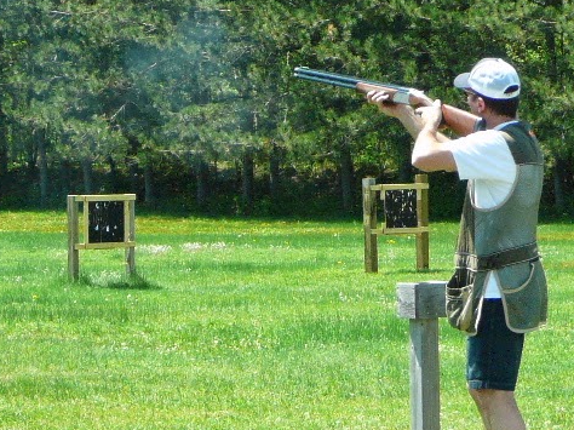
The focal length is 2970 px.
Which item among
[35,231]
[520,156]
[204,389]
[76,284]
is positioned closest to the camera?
[520,156]

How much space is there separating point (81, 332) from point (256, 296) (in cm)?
732

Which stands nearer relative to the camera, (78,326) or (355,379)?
(355,379)

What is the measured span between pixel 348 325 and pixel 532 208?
1742 cm

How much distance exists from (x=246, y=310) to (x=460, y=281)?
67.8 ft

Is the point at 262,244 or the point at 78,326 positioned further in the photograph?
the point at 262,244

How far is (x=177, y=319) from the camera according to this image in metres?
31.6

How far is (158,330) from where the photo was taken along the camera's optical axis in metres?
29.8

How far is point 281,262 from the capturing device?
4901cm

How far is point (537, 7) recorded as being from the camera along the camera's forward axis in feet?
262

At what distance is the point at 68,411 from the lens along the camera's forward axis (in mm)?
20349

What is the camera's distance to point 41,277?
139 feet

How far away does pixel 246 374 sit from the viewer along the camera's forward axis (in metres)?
23.9

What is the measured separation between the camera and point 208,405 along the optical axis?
21.0m

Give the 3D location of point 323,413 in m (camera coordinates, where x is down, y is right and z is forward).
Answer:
(1.35, 0.25, 20.12)

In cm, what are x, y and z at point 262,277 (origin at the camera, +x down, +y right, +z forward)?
(91, -36, 4273)

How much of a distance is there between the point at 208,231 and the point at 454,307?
66.1 metres

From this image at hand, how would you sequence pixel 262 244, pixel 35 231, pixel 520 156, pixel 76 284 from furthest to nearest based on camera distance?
pixel 35 231 → pixel 262 244 → pixel 76 284 → pixel 520 156

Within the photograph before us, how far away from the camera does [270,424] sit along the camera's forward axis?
19.0 metres

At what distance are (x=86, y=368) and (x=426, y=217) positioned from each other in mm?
20274

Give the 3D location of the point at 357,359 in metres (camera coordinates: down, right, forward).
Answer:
(1.24, 0.61, 25.55)

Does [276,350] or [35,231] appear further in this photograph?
[35,231]

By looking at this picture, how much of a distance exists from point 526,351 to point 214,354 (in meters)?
2.77
